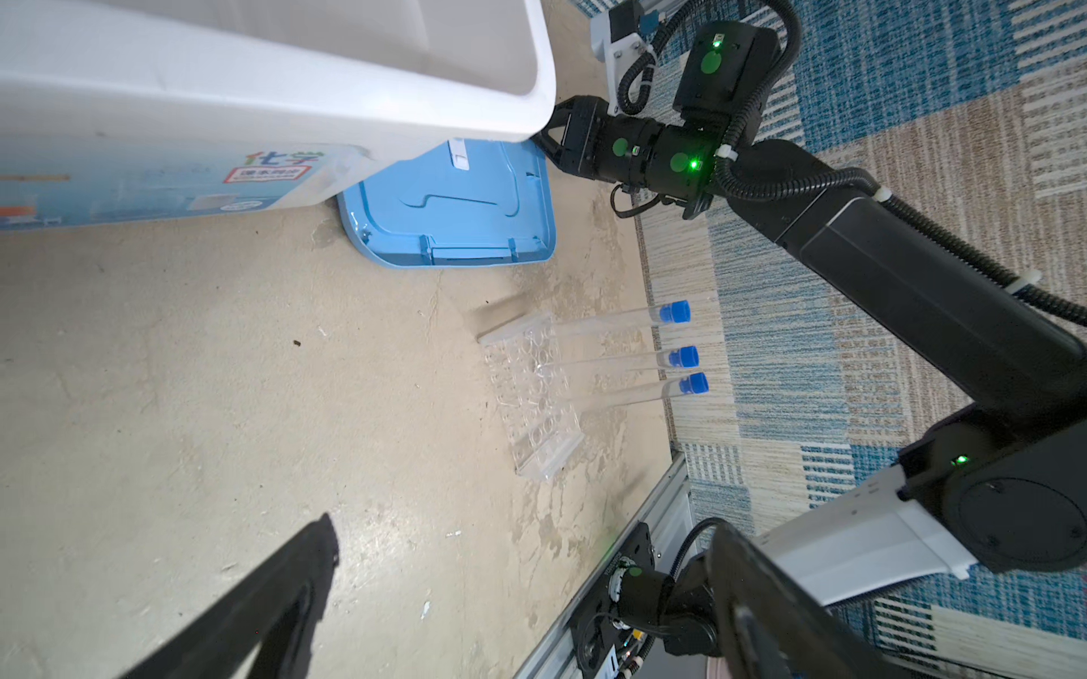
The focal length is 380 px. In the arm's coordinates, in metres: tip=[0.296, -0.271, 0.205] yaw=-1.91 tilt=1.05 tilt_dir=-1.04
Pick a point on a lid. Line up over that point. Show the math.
Lid: pixel (458, 206)
Going straight down, the gripper lands at: (264, 485)
Offset right in the image: about 0.116 m
Offset up in the image: about 0.212 m
Image right, in the arm's axes = (cos(yaw), sin(yaw)) = (cos(-1.91), sin(-1.91)) = (-0.333, -0.943)
Image up, in the arm's axes = (-sin(yaw), cos(yaw)) = (0.943, -0.333)
Move = offset right * image right + offset up * image up = 0.116 * (-0.333, -0.943) + 0.212 * (0.943, -0.333) = (0.161, -0.180) m
New position = tip + move = (0.296, -0.271) + (0.161, -0.180) = (0.457, -0.451) m
Distance to move = sqrt(0.161^2 + (-0.180)^2) = 0.241 m
Lined up before moving (within 0.02 m)? 0.241 >= 0.02, so no
